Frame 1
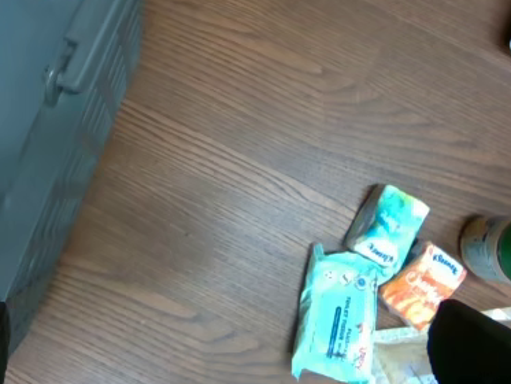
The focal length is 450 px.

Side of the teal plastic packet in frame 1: right.
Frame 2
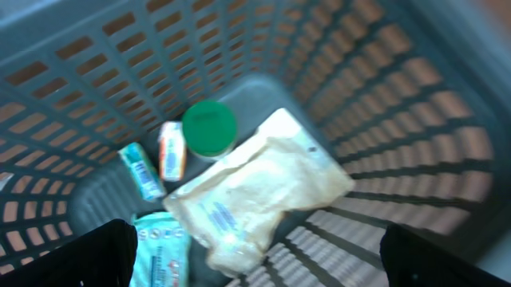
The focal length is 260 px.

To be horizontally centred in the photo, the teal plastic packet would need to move right.
